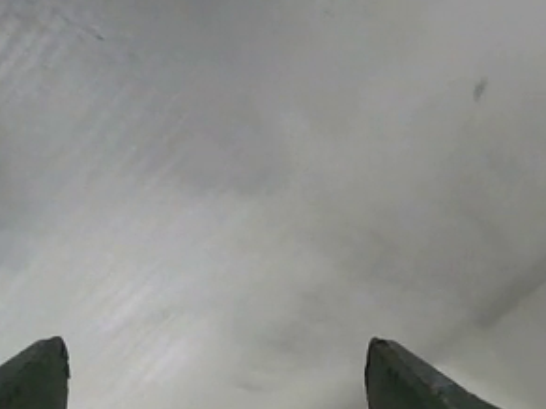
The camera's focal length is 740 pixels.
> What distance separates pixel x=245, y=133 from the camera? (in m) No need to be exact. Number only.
0.16
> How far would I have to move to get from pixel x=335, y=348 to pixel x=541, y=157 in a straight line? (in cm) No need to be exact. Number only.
9
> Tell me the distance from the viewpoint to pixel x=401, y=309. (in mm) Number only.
243
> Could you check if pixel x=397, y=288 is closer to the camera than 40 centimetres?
yes
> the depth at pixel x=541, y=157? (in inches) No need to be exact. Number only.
8
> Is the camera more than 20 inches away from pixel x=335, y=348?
no
